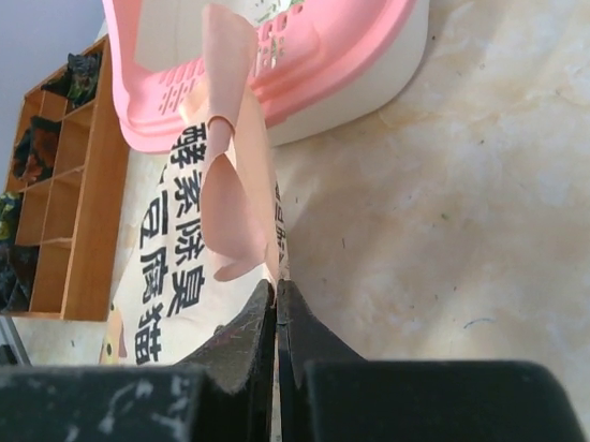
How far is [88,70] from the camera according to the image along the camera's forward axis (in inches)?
20.14

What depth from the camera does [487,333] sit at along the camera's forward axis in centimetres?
23.2

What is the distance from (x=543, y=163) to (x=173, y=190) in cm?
20.3

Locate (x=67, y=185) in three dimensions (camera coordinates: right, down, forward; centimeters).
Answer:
(-29.1, -4.6, 53.1)

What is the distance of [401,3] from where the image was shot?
215 millimetres

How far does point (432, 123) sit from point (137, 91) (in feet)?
0.745

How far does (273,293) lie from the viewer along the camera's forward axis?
0.128 metres

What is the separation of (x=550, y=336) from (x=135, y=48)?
0.369 metres

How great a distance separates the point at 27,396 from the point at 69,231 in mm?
560

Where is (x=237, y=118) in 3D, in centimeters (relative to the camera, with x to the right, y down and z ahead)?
(-2.4, -4.3, 17.9)

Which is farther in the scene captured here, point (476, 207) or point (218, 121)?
point (476, 207)

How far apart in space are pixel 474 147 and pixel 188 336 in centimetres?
20.0

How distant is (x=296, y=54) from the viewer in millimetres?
239

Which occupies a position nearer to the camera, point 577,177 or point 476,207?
point 577,177

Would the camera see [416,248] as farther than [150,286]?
Yes

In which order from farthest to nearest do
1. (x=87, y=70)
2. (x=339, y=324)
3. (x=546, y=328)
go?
(x=87, y=70) → (x=339, y=324) → (x=546, y=328)

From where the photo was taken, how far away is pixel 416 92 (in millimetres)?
293

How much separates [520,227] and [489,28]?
13.3 centimetres

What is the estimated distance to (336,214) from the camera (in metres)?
0.311

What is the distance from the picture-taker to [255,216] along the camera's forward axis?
0.166 m

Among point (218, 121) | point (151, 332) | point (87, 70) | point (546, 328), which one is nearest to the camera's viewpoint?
point (218, 121)

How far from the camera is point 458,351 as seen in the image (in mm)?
239

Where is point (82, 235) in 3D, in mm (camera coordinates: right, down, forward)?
(-233, 16, 454)
